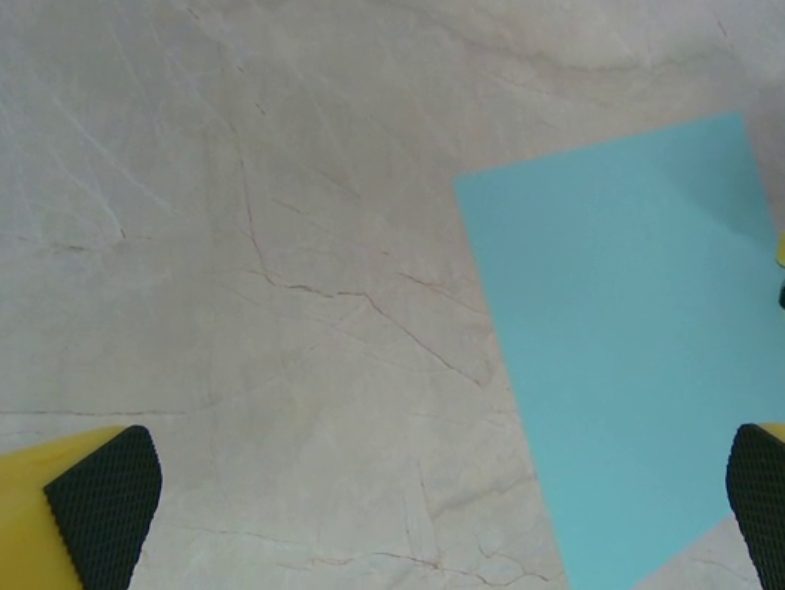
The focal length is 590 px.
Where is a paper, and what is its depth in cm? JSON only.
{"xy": [626, 253], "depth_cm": 27.4}
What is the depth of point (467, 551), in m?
0.221
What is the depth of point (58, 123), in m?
0.180
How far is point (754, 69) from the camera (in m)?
0.336
